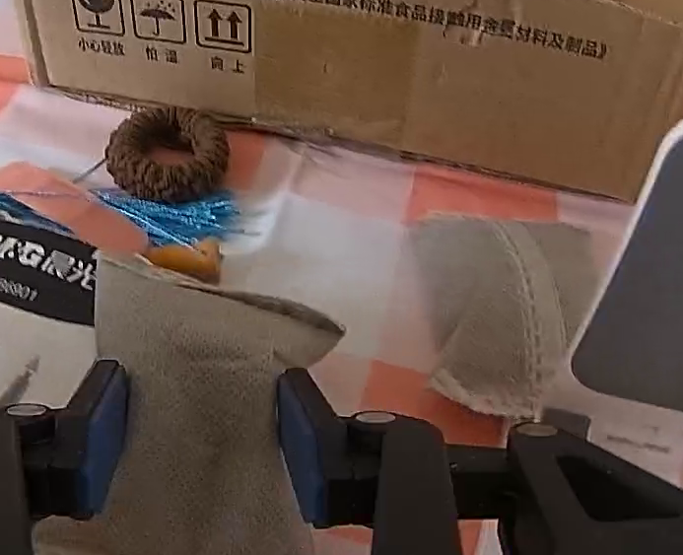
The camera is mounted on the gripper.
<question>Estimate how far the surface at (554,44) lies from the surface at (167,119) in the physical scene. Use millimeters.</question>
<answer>139 millimeters</answer>
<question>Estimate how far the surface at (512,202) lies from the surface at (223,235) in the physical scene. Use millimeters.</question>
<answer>106 millimeters</answer>
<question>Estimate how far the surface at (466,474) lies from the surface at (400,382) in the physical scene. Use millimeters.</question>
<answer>115 millimeters</answer>
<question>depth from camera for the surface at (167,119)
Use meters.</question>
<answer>0.258 meters from the camera.</answer>
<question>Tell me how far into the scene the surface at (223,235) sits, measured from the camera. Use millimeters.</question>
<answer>Somewhere near 239 millimeters.</answer>
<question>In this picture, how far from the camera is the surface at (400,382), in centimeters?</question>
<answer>20.9 centimeters from the camera.</answer>
